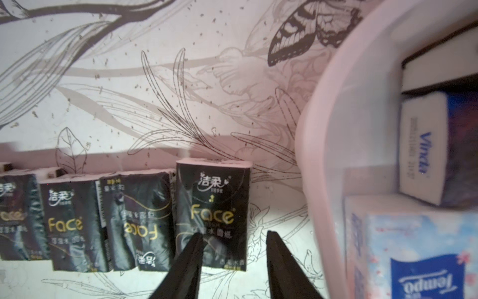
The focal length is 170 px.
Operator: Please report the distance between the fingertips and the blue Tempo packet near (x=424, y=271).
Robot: 9.4cm
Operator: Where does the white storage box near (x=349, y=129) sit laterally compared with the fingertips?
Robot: right by 7.4cm
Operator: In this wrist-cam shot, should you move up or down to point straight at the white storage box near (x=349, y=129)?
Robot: up
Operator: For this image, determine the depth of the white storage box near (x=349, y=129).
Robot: 10.9cm
